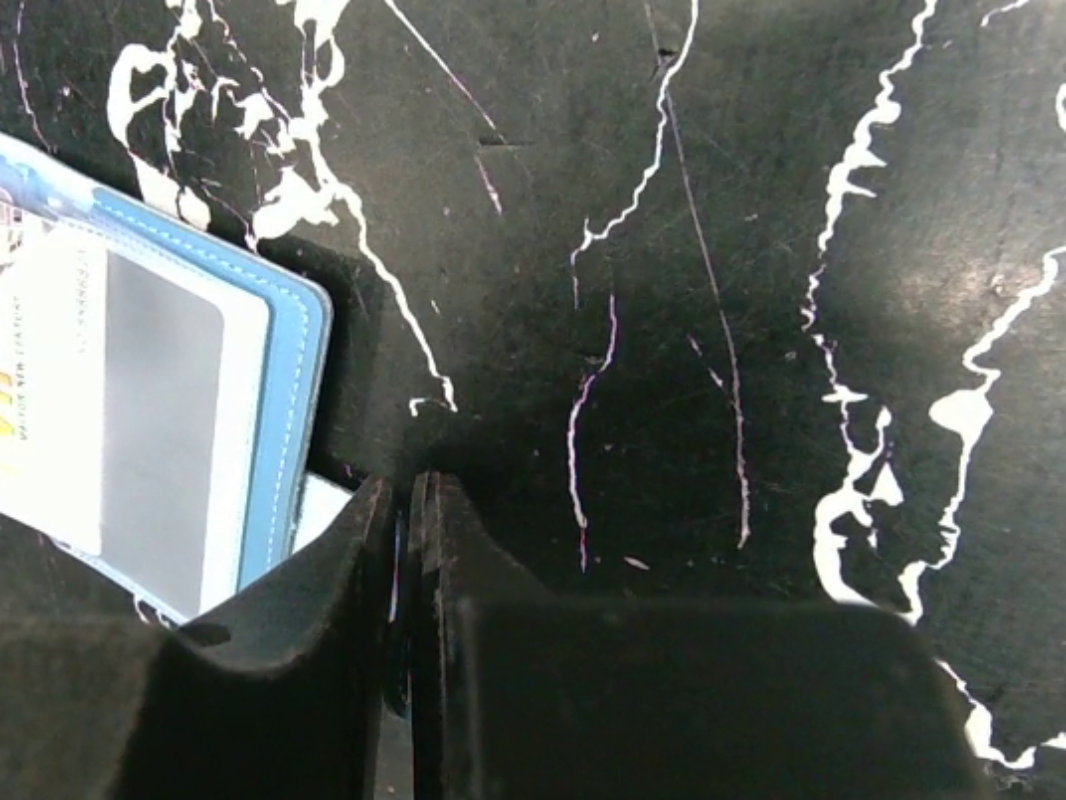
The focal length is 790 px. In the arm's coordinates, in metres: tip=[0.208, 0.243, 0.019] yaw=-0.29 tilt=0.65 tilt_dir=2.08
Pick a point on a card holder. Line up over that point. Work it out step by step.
Card holder: pixel (114, 367)
Where the gripper would land: (421, 473)
Gap right in the image ≈ -0.066 m
Gap up in the image ≈ 0.015 m
Image right, in the arm's axes = (cos(yaw), sin(yaw)) = (cos(-0.29), sin(-0.29)) = (0.958, -0.286)
Image up, in the arm's axes = (-sin(yaw), cos(yaw)) = (0.286, 0.958)
Move = gap right × image right + gap up × image up = -0.066 × (0.958, -0.286) + 0.015 × (0.286, 0.958) = (-0.059, 0.033) m
Target = tip + move = (0.208, 0.243) + (-0.059, 0.033) = (0.149, 0.276) m
Length of the move = √((-0.059)² + 0.033²) = 0.068 m
Lined up to begin with (within 0.02 m)? 0.068 ≥ 0.02, so no
